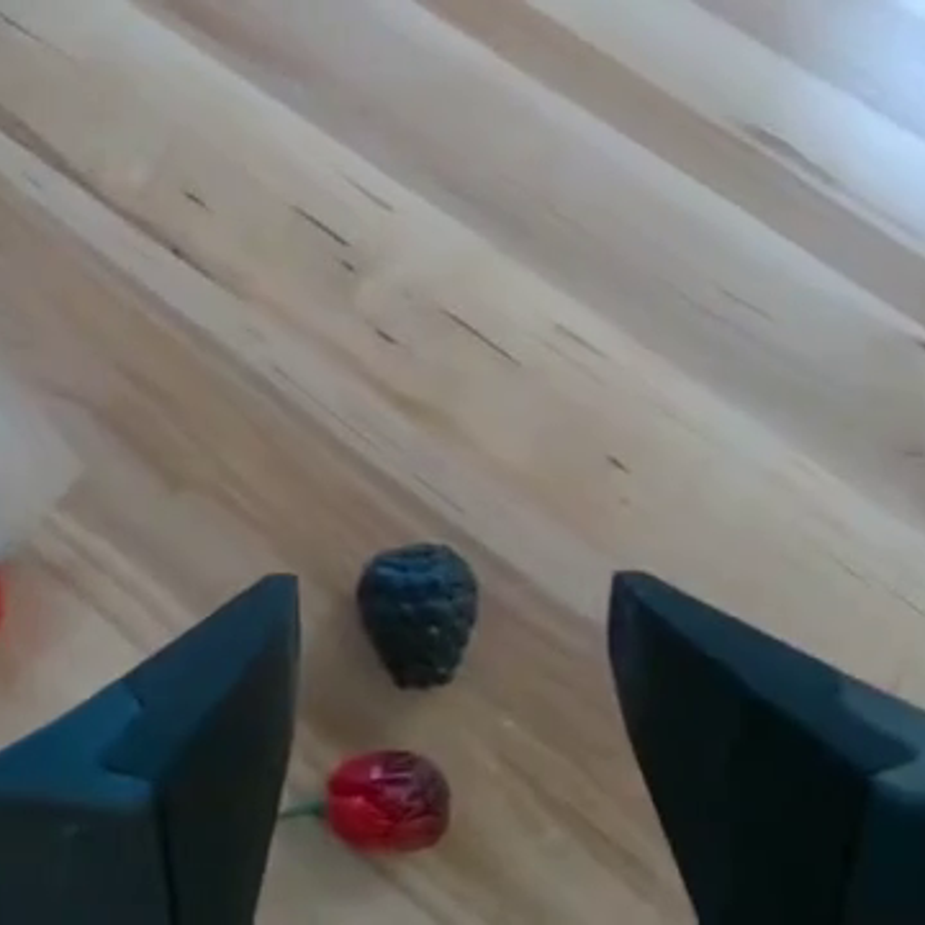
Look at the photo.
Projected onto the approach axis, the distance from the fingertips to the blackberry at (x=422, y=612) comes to 0.039 meters.
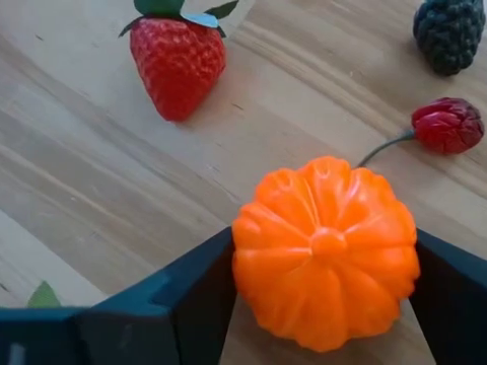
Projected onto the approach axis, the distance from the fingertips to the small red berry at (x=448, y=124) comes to 0.008 meters.
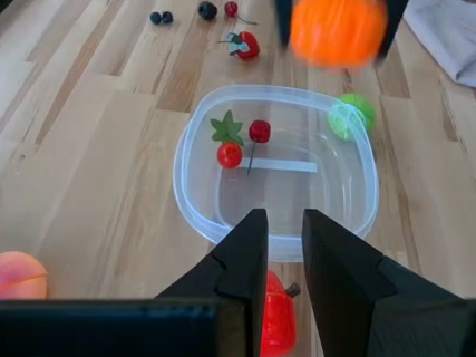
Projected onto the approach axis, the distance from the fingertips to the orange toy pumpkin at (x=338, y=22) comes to 0.100 meters.
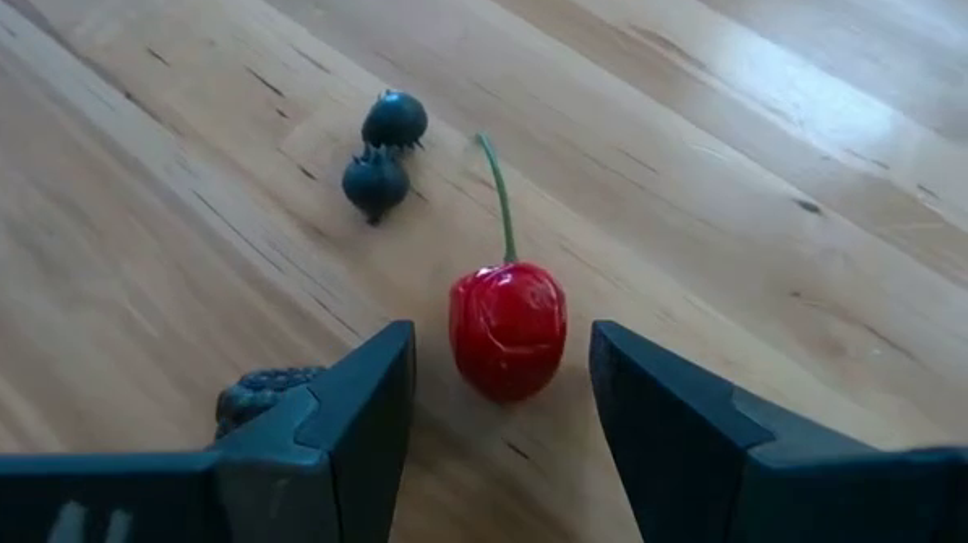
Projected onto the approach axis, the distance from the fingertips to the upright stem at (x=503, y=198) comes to 0.029 meters.
